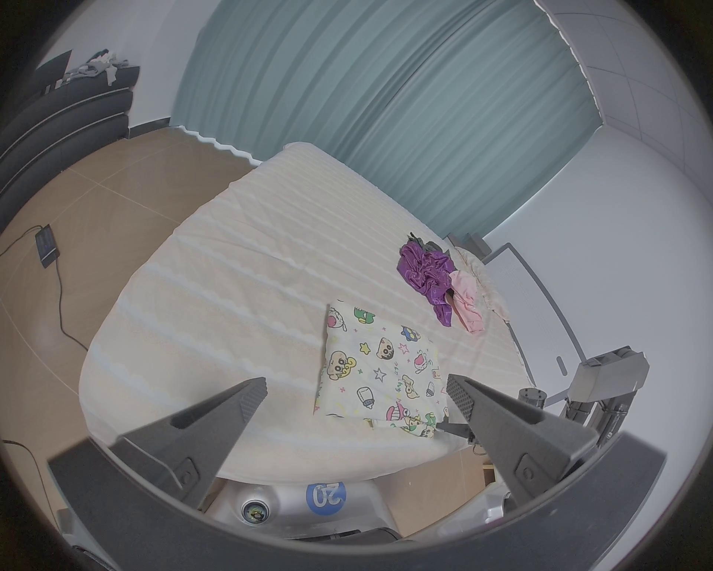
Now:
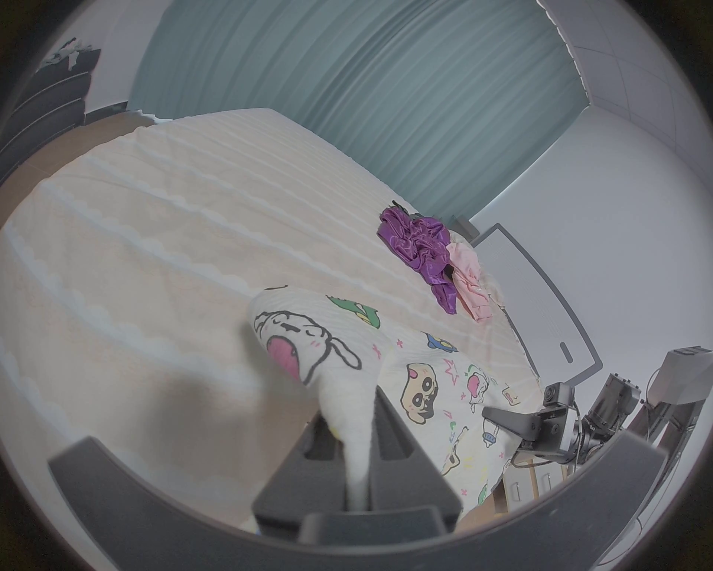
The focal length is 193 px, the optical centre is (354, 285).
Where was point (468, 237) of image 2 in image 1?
[480, 255]
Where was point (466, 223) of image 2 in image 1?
[479, 241]
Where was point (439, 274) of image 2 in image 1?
[441, 297]
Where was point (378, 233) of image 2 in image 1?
[397, 268]
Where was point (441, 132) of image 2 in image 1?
[458, 160]
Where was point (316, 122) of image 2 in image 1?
[346, 150]
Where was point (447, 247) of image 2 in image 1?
[450, 274]
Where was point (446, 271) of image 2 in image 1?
[448, 293]
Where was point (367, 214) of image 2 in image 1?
[390, 252]
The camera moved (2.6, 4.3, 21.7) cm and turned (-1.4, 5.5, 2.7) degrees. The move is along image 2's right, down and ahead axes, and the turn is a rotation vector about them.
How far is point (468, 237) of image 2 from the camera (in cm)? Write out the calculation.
In image 1: (480, 255)
Lens distortion: too large to triangulate
Depth by eye ~ 171.7 cm
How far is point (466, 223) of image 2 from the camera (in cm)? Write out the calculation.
In image 1: (479, 241)
Lens distortion: too large to triangulate
Depth by eye ~ 178.2 cm
